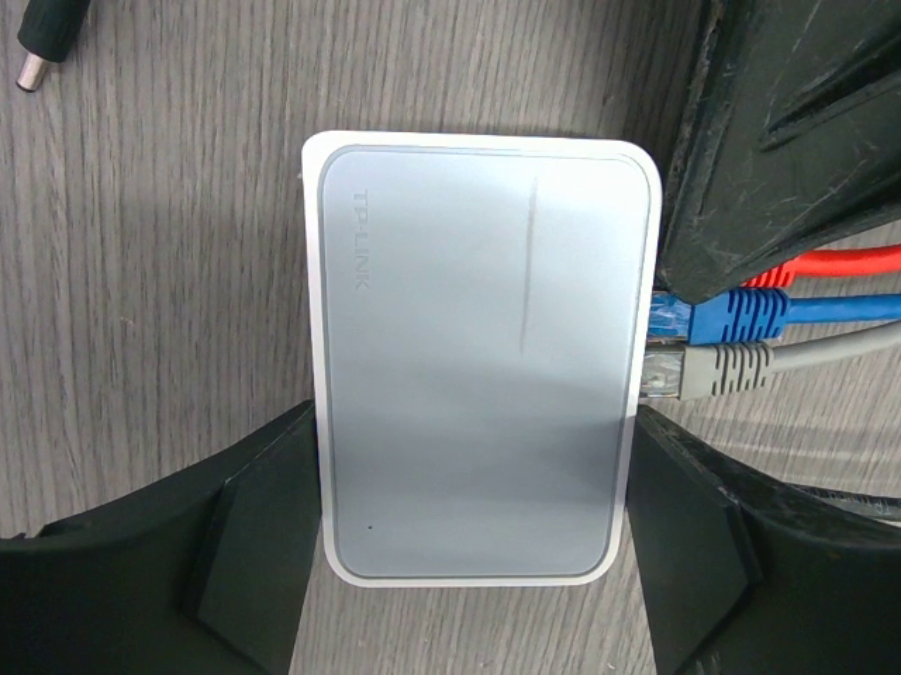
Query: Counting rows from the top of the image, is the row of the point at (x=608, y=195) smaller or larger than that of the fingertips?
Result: Smaller.
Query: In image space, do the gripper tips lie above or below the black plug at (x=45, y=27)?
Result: Below.
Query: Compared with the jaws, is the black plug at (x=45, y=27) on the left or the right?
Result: Left.
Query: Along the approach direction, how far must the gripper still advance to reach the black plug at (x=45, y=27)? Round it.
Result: 0.04 m.
